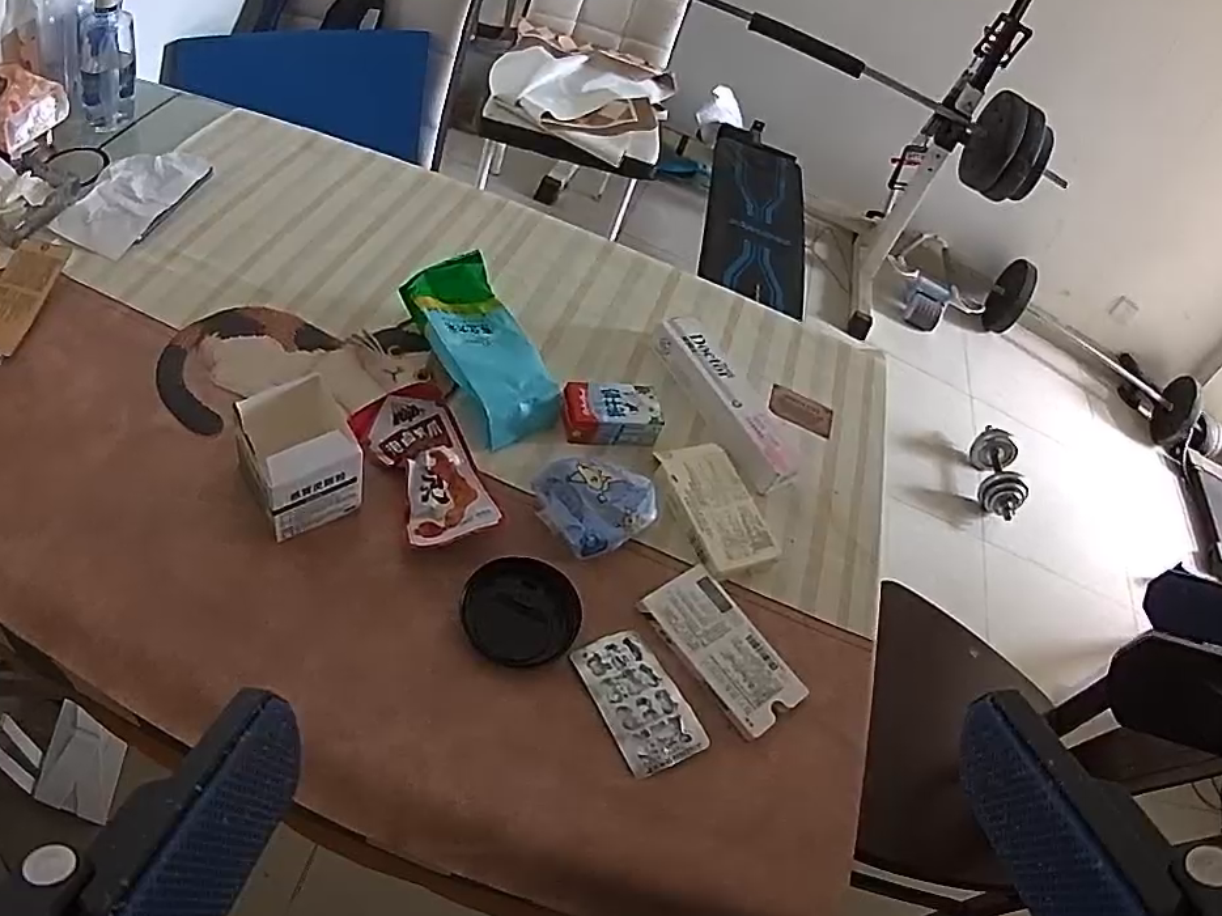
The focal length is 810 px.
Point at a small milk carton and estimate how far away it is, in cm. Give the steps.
Position in the image: (611, 414)
Opposite edges: (561, 412), (662, 415)
Span in the image = √((662 − 561)² + (415 − 412)²) = 101 px
Physical span ≈ 9.3 cm
Distance from the camera = focal length × physical span ÷ span in the image = 810 × 9.3 ÷ 101 = 74.6 cm
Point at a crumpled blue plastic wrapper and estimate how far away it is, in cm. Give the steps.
Position in the image: (597, 501)
Opposite edges: (575, 457), (620, 546)
Span in the image = √((620 − 575)² + (546 − 457)²) = 100 px
Physical span ≈ 8.4 cm
Distance from the camera = focal length × physical span ÷ span in the image = 810 × 8.4 ÷ 100 = 68.0 cm
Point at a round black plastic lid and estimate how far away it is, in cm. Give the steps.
Position in the image: (520, 609)
Opposite edges: (458, 613), (582, 613)
Span in the image = 582 − 458 = 124 px
Physical span ≈ 9.4 cm
Distance from the camera = focal length × physical span ÷ span in the image = 810 × 9.4 ÷ 124 = 61.4 cm
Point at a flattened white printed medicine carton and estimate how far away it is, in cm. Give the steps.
Position in the image: (725, 665)
Opposite edges: (668, 581), (774, 709)
Span in the image = √((774 − 668)² + (709 − 581)²) = 166 px
Physical span ≈ 13.5 cm
Distance from the camera = focal length × physical span ÷ span in the image = 810 × 13.5 ÷ 166 = 65.9 cm
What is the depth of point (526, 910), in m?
0.56
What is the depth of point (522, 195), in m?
2.20
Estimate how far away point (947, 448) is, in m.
2.10
